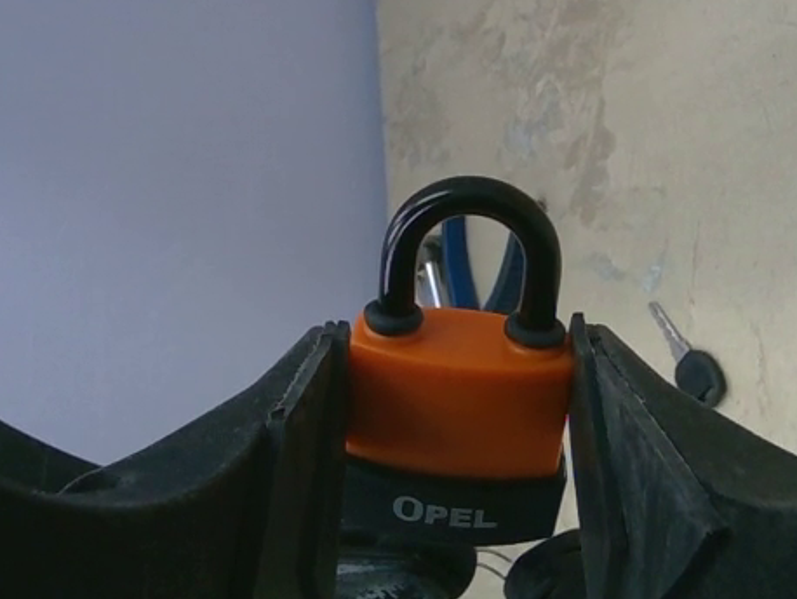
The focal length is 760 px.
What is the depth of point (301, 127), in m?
0.710
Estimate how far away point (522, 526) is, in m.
0.142
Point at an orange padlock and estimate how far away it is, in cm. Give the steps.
Pixel: (462, 371)
Opposite edges: (350, 355), (570, 364)
Span in the image = √((570 − 350)² + (364 − 355)²) = 220 px
Real span ≈ 3.9 cm
Depth = focal length × real span ÷ span in the image = 760 × 3.9 ÷ 220 = 13.5 cm
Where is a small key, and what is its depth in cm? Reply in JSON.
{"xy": [696, 368], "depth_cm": 36.7}
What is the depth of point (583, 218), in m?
0.453
